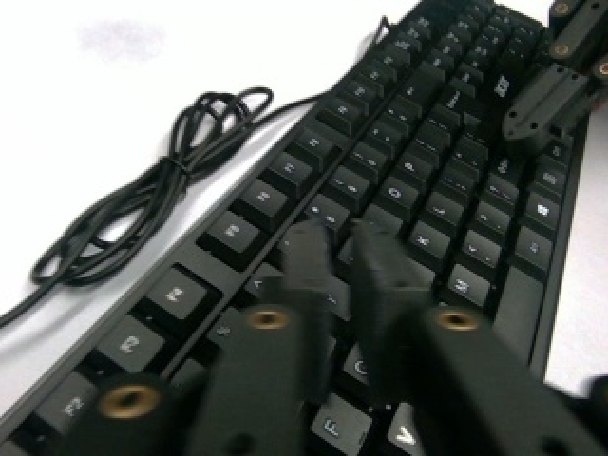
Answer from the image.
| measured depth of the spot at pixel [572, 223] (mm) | 206 |
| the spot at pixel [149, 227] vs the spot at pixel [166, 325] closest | spot at pixel [166, 325] |
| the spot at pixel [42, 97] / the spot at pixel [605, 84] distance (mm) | 255 |
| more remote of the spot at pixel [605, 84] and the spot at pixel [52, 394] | spot at pixel [605, 84] |
